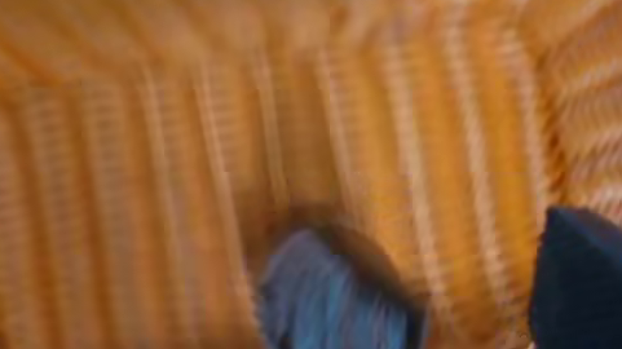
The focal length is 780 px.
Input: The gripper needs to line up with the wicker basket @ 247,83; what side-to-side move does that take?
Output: 3 millimeters left.
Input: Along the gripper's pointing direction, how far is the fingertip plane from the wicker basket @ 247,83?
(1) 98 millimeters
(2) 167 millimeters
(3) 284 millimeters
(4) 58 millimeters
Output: 2
